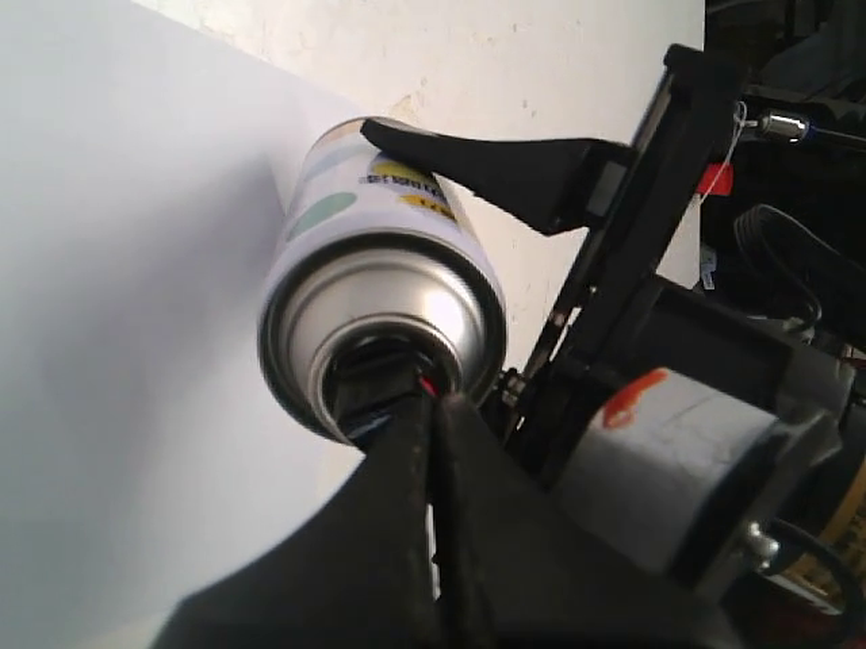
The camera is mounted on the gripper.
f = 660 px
Figure out the three-component gripper-frame offset to the can @ x=387, y=290.
=> 0.011 meters to the left, 0.024 meters up, 0.028 meters forward.
